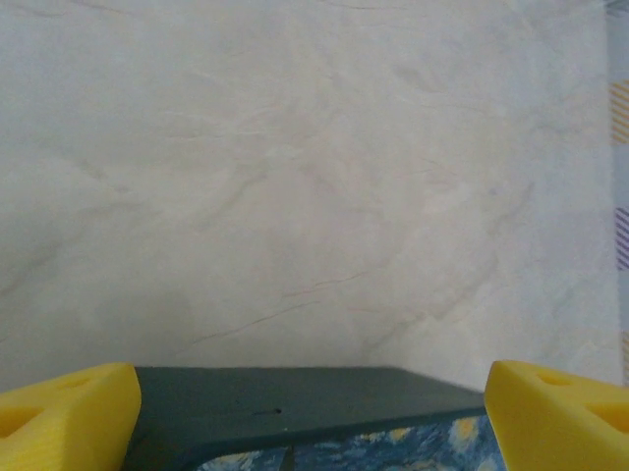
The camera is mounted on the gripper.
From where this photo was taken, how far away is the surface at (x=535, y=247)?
34.4cm from the camera.
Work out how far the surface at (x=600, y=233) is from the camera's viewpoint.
Maybe 45.3cm.
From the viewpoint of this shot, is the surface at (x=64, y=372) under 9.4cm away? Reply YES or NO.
NO
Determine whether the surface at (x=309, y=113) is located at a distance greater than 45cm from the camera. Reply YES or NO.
NO
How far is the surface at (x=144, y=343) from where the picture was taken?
Its depth is about 14.1cm.
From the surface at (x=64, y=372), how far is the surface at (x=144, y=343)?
Around 2.6cm.
